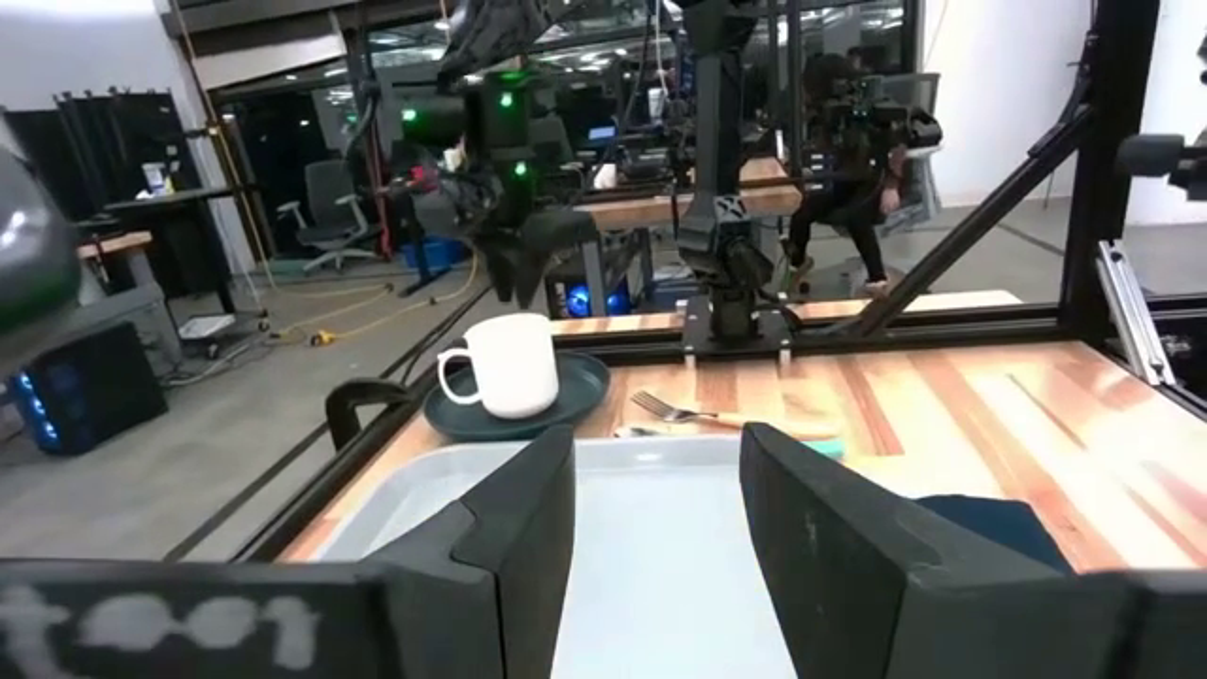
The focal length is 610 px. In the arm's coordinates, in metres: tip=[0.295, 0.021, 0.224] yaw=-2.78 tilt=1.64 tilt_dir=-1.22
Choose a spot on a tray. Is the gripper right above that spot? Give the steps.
Tray: at (642, 547)
Where the gripper would land: below the picture
Gap right in the picture ≈ -0.010 m
Gap up in the picture ≈ 0.275 m
Picture right, in the arm's axes = (cos(yaw), sin(yaw)) = (cos(-2.78), sin(-2.78)) = (-0.935, -0.354)
Picture up, in the arm's axes = (-sin(yaw), cos(yaw)) = (0.354, -0.935)
Move = gap right × picture right + gap up × picture up = -0.010 × (-0.935, -0.354) + 0.275 × (0.354, -0.935) = (0.107, -0.254) m
New position = tip + move = (0.295, 0.021) + (0.107, -0.254) = (0.402, -0.233) m
Distance to move = √(0.107² + (-0.254)²) = 0.276 m
Lined up (within 0.02 m)? 0.276 ≥ 0.02, so no
